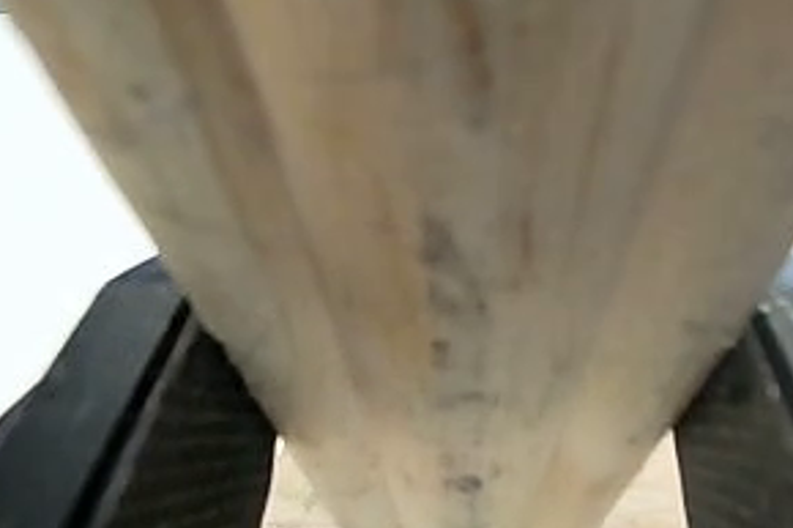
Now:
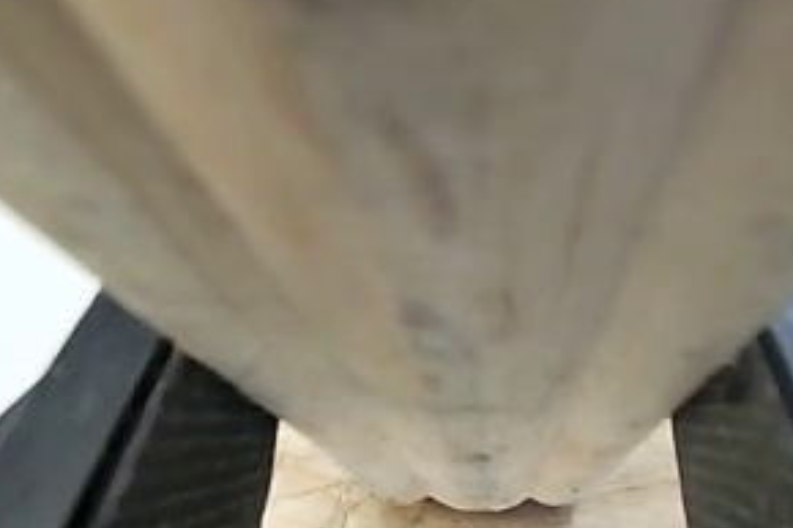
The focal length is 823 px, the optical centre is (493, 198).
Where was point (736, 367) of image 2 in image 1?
on the gripper
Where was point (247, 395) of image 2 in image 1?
on the gripper
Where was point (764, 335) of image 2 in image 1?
on the gripper
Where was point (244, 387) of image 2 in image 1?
on the gripper
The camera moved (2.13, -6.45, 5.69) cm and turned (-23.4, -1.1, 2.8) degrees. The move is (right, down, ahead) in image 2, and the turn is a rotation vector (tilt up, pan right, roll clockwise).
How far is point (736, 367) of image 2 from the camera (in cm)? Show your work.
In image 1: it moves with the camera, so can't triangulate
Depth by eye ≈ 6.8 cm
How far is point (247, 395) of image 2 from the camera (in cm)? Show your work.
In image 1: it moves with the camera, so can't triangulate
Depth by eye ≈ 7.4 cm
